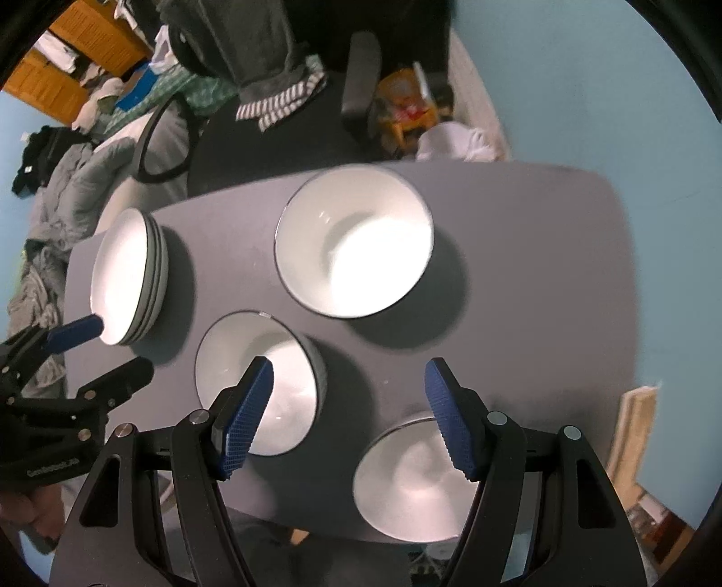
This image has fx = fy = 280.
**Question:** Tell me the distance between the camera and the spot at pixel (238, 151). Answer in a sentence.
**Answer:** The z-distance from the camera to the spot at pixel (238, 151) is 0.542 meters.

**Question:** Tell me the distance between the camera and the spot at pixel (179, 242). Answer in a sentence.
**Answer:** The z-distance from the camera to the spot at pixel (179, 242) is 0.280 meters.

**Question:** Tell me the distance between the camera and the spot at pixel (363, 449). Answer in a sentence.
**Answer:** The z-distance from the camera to the spot at pixel (363, 449) is 0.211 meters.

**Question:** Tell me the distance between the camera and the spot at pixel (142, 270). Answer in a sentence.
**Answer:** The z-distance from the camera to the spot at pixel (142, 270) is 0.282 meters.

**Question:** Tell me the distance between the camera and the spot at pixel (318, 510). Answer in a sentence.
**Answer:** The z-distance from the camera to the spot at pixel (318, 510) is 0.211 meters.

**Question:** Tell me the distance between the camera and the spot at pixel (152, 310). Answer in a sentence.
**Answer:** The z-distance from the camera to the spot at pixel (152, 310) is 0.239 meters.

